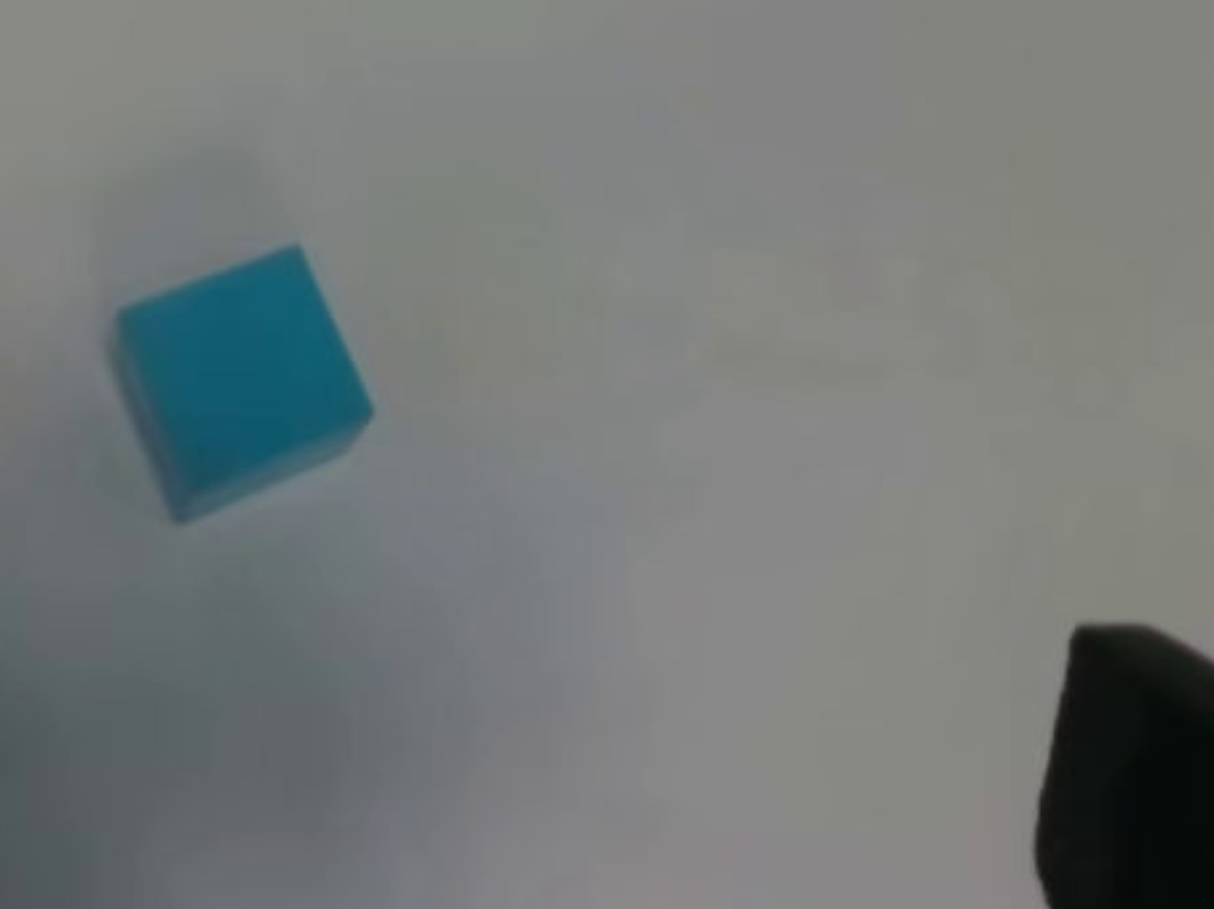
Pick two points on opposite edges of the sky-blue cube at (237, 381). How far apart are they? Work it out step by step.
Real size ≈ 4.2 cm
Opposite edges: (141, 420), (342, 340)
Apparent size = √((342 - 141)² + (420 - 340)²) = 216 px
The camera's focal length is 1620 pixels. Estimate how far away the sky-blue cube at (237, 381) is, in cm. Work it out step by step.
Depth = focal length × real size / apparent size = 1620 × 4.2 / 216 = 31.5 cm
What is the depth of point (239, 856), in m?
0.322
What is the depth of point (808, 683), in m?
0.356
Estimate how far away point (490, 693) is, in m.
0.343
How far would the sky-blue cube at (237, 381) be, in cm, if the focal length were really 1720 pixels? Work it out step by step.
Depth = focal length × real size / apparent size = 1720 × 4.2 / 216 = 33.4 cm
